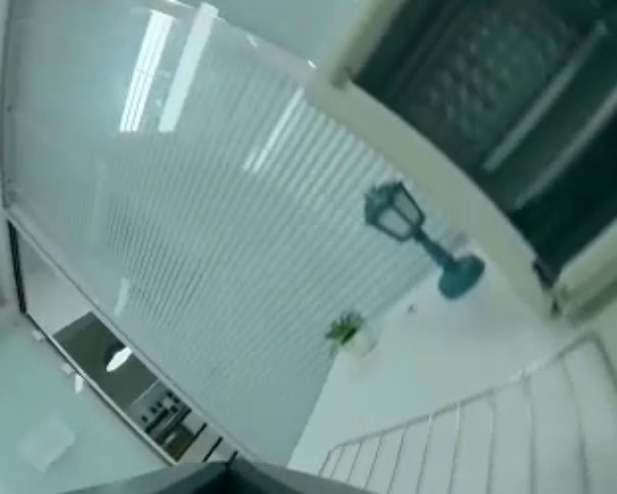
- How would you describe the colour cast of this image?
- A cool, greenish-blue tint.
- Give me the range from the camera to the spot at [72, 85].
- The camera is 69.4cm from the spot at [72, 85].
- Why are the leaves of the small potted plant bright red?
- The leaves of the potted plant are green, not bright red.
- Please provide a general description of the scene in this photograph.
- The tilted view shows a pale surface holding a lantern-shaped object, a small potted plant and a light-coloured wire rack. A pale panel with fine parallel lines stands behind them, and a light-framed object with a dark interior is at the upper right. Dark shapes are visible through an opening at the lower left.
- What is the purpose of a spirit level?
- A spirit level is used to check whether a surface is horizontal or vertical.
